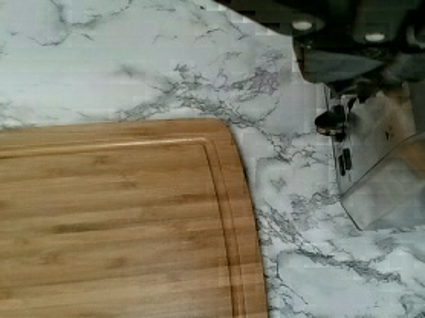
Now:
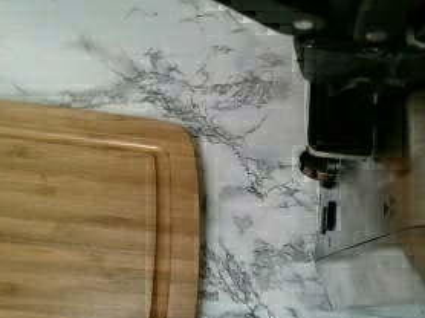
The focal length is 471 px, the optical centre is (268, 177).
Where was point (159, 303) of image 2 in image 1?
[232, 251]
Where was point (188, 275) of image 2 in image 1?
[248, 227]
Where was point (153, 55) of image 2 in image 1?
[181, 69]
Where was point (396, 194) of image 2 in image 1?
[392, 122]
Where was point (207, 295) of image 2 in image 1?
[263, 242]
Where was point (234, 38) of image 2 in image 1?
[241, 44]
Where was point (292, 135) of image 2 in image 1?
[302, 110]
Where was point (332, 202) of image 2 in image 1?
[346, 149]
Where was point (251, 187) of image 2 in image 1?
[278, 155]
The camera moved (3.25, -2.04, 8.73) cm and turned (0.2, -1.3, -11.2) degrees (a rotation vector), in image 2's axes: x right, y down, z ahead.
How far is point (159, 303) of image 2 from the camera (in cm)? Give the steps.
Same point in image 1: (232, 251)
Lens distortion: small
Without the rotation = (232, 251) rotated by (-0.2, 1.3, 11.2) degrees = (229, 245)
Parallax in x = 229 - 159 = 70 px
Pixels from centre = 229 - 268 = -39 px
Depth = (focal length × move right - pixels from centre × move ahead) / parallax = (471 × 3.25 - (-39) × 8.73) / 70 = (1530.75 - (-340.47)) / 70 = 1871.22 / 70 = 26.7 cm
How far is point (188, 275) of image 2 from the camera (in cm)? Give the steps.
Same point in image 1: (248, 227)
Lens distortion: small
Without the rotation = (248, 227) rotated by (-0.2, 1.3, 11.2) degrees = (249, 225)
Parallax in x = 249 - 188 = 61 px
Pixels from centre = 249 - 268 = -19 px
Depth = (focal length × move right - pixels from centre × move ahead) / parallax = (471 × 3.25 - (-19) × 8.73) / 61 = (1530.75 - (-165.87)) / 61 = 1696.62 / 61 = 27.8 cm
